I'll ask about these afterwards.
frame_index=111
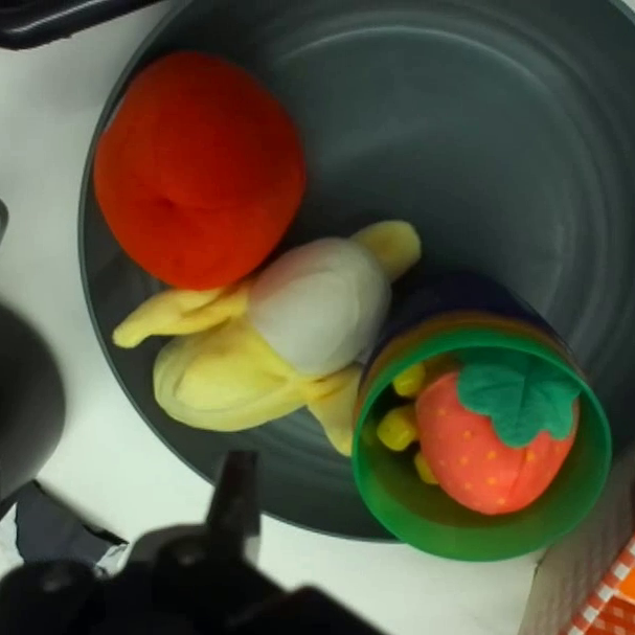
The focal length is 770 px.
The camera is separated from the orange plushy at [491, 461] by 227 mm.
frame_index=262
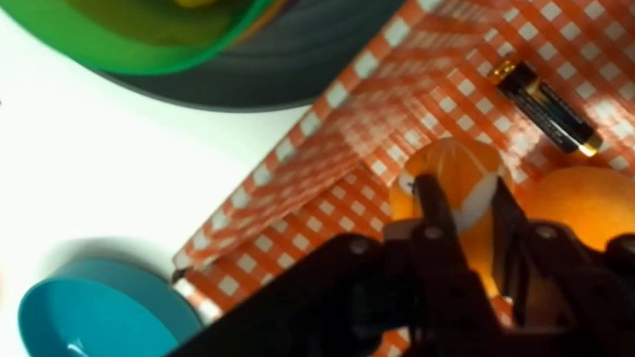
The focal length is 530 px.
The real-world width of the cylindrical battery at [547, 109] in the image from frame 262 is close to 14 mm.
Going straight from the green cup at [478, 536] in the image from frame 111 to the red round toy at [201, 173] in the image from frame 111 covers 152 mm.
